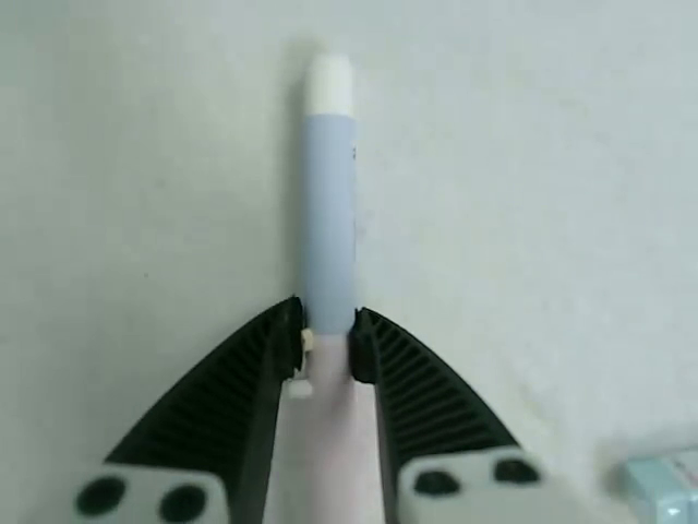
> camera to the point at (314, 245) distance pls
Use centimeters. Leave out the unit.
13.0
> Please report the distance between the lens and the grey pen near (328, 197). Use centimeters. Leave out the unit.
13.0
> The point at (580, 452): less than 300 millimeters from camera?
Yes.
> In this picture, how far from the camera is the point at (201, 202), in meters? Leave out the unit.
0.141
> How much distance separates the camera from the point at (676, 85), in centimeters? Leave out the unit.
12.8
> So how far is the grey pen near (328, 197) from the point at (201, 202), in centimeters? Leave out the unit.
3.9
